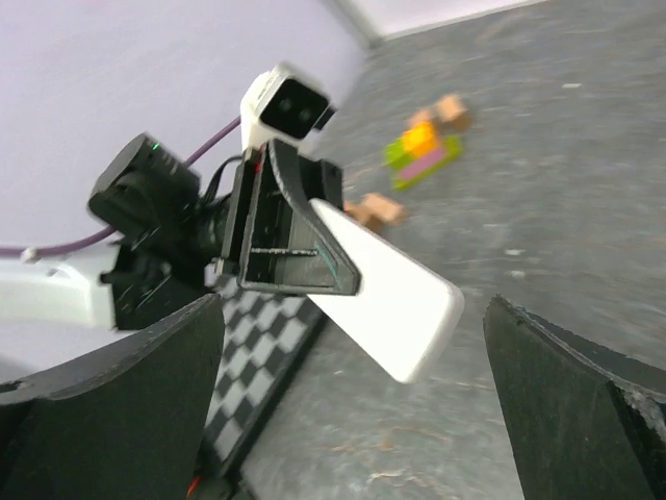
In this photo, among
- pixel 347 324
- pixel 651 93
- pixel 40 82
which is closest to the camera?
pixel 347 324

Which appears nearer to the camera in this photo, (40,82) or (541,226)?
(541,226)

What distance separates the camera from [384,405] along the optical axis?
1.412 feet

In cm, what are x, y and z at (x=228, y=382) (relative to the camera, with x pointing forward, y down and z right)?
(60.3, 17.6, -13.7)

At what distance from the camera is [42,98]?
0.682 meters

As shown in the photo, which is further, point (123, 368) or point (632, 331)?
point (632, 331)

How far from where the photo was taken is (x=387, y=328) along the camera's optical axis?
22.6 cm

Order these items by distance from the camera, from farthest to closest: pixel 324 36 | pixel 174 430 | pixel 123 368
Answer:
pixel 324 36 → pixel 174 430 → pixel 123 368

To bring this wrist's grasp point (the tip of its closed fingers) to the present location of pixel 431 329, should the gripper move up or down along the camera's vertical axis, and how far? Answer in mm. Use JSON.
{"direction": "down", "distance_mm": 20}

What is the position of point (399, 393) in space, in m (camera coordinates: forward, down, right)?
(0.426, 0.137, 0.064)

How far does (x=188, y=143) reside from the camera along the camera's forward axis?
0.799 metres

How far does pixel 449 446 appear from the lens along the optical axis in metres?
0.364

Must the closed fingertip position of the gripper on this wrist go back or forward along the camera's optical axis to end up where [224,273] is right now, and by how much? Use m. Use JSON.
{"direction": "forward", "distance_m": 0.137}

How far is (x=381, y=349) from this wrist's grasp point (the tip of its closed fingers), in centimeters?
8.6

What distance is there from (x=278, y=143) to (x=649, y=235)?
288 mm

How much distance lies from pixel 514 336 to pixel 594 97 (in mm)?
420

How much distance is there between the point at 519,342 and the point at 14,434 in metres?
0.104

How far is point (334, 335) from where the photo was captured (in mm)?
533

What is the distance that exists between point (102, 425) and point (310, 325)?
0.464 m

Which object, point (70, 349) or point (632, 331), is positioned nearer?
point (632, 331)

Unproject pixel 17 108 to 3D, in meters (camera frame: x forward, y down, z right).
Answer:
(0.670, -0.203, -0.453)

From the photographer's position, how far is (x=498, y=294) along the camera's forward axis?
0.401 meters

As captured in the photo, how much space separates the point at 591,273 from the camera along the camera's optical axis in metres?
0.350

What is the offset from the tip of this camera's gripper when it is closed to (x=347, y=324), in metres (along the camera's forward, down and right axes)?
(0.098, 0.024, 0.001)

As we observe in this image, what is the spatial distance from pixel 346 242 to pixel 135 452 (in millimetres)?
182

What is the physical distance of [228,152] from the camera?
83.6cm

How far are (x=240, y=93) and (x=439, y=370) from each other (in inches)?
24.89
